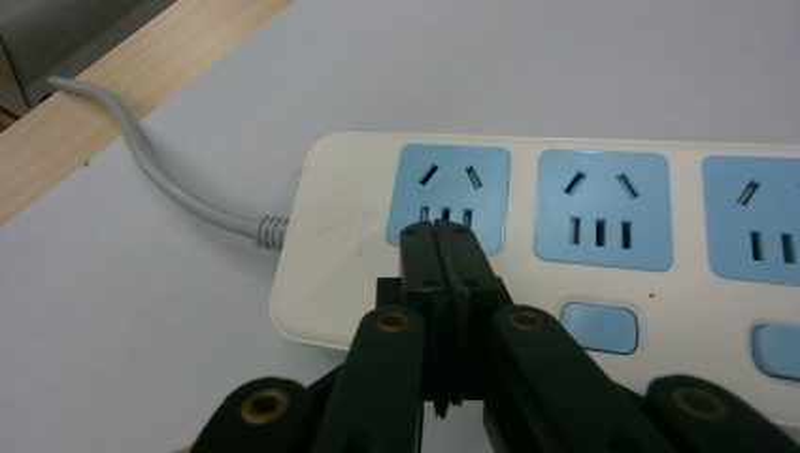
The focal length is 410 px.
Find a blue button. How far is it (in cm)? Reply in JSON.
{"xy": [600, 325], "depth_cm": 10.2}
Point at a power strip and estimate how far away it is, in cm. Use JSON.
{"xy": [636, 233], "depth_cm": 10.8}
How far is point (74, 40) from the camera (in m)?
1.471
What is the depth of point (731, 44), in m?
0.155
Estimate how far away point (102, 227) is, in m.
0.187
